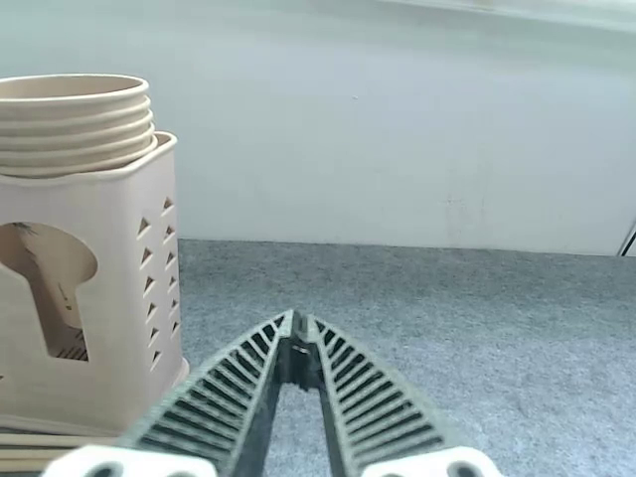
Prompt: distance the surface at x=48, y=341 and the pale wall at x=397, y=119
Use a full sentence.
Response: The pale wall at x=397, y=119 lies at a distance from the surface at x=48, y=341 of about 34.4 centimetres.

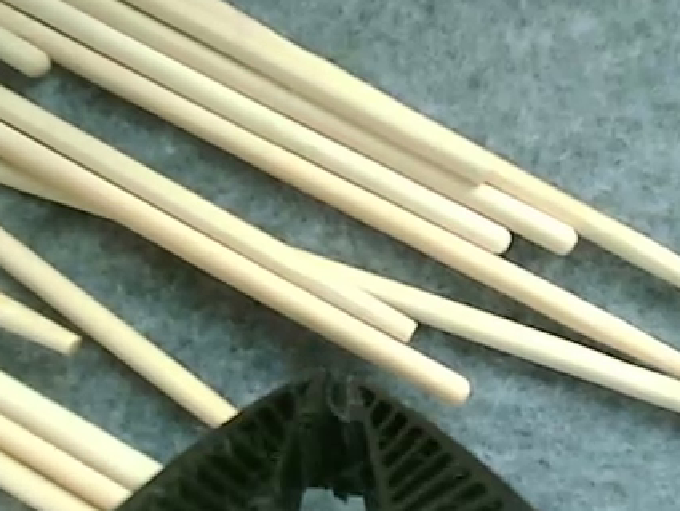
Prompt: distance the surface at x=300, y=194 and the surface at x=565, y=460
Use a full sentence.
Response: The surface at x=565, y=460 lies at a distance from the surface at x=300, y=194 of about 7.1 centimetres.

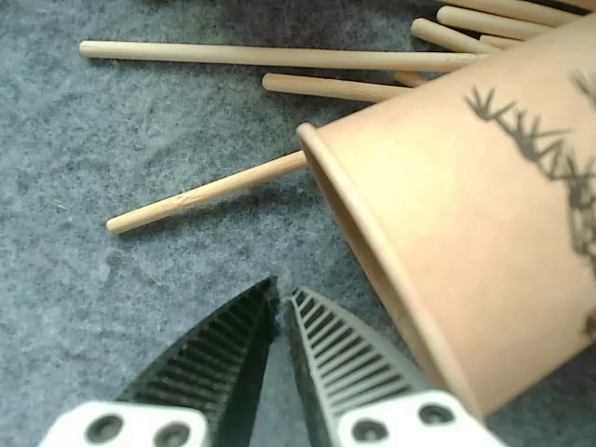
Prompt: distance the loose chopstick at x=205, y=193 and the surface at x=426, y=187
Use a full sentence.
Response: The surface at x=426, y=187 lies at a distance from the loose chopstick at x=205, y=193 of about 8.5 centimetres.

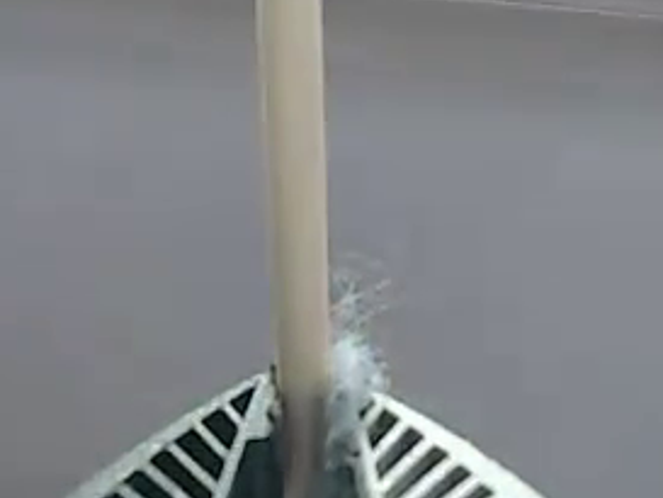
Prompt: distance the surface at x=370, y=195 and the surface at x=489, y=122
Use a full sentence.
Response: The surface at x=489, y=122 lies at a distance from the surface at x=370, y=195 of about 4.7 centimetres.

